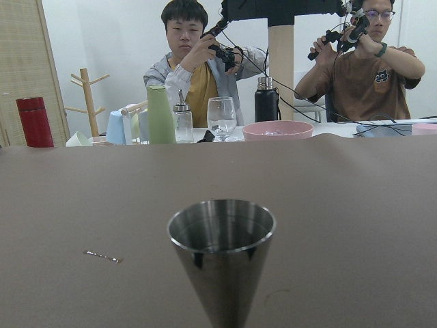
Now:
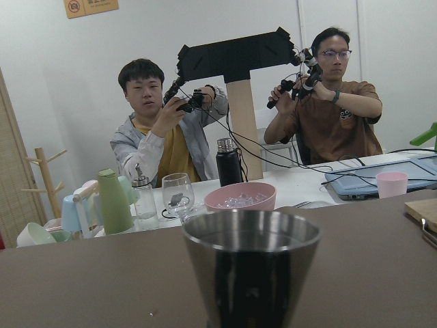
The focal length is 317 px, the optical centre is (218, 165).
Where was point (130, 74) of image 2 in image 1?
[172, 12]
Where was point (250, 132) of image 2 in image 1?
[286, 78]
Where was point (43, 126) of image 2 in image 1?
[73, 66]
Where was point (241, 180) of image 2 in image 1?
[277, 120]
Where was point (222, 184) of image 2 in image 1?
[259, 121]
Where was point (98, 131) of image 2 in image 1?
[126, 76]
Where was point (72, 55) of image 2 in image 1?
out of view
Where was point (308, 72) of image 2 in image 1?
[353, 23]
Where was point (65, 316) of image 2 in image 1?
[130, 186]
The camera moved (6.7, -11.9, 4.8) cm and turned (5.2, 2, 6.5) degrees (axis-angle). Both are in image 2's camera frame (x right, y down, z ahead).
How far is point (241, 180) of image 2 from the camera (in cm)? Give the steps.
Match in image 1: (277, 120)
Lens distortion: small
Without the rotation = (277, 120) rotated by (-5.2, -2, -6.5) degrees = (261, 144)
Parallax in y = 144 - 180 = -36 px
Pixels from centre = 144 - 165 = -21 px
Depth = (focal length · move down - pixels from centre · move ahead) / parallax = (317 · (-11.9) - (-21) · 4.8) / (-36) = (-3772.3 - (-100.8)) / (-36) = -3671.5 / (-36) = 102.0 cm
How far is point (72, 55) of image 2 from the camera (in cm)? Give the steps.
Match in image 1: out of view, so can't triangulate
Estimated depth ≈ 246.0 cm
